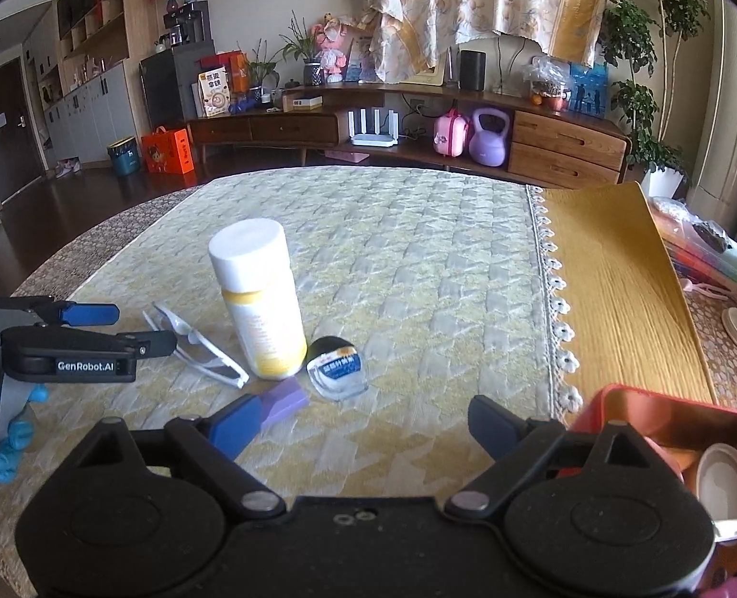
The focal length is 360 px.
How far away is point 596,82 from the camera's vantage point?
3.870 feet

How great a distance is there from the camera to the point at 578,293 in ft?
1.006

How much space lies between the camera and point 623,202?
0.396m

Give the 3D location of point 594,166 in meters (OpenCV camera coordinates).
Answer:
(0.932, -0.562, 1.191)

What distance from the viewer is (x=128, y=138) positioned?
7.190ft

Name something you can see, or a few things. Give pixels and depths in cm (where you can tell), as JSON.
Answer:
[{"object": "red box", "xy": [662, 420], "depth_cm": 15.3}, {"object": "purple block", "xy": [286, 405], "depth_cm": 21.0}, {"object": "bottle", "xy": [259, 300], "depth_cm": 19.2}, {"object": "sunglasses", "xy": [202, 346]}, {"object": "small round clear case", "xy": [338, 370]}, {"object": "purple kettlebell", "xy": [489, 138], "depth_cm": 137.0}]

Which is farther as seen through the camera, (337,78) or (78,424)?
(337,78)

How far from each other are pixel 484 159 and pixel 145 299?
4.809 feet

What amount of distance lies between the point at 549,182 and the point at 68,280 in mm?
1603

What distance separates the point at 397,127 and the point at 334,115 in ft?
1.032

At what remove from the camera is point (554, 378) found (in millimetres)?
232

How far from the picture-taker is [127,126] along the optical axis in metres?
2.186

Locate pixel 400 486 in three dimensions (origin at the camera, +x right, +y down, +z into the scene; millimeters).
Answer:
(18, 105, 180)

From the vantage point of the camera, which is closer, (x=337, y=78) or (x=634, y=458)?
(x=634, y=458)

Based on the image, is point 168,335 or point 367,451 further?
point 168,335

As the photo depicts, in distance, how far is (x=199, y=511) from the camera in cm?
4.7

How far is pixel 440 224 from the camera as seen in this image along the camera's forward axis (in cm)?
40.0

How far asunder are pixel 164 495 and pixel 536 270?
358mm
